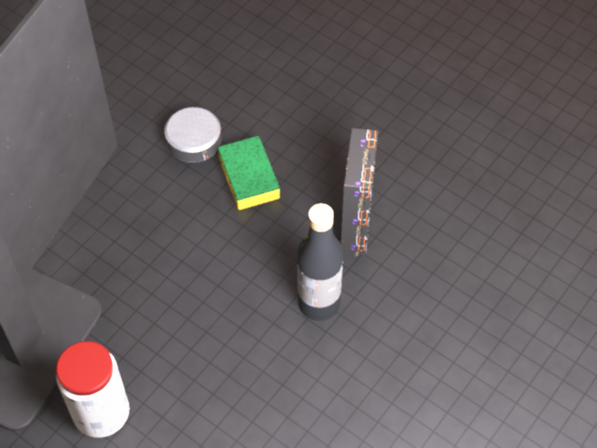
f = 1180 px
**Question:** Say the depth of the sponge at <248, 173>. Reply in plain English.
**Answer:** Depth: 1.75 m.

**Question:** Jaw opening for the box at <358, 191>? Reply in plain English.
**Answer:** That'd be about 0.04 m.

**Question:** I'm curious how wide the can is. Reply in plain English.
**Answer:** It's about 0.08 m across.

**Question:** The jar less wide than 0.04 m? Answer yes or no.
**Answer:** no

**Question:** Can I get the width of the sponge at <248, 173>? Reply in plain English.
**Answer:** Maybe 0.07 m.

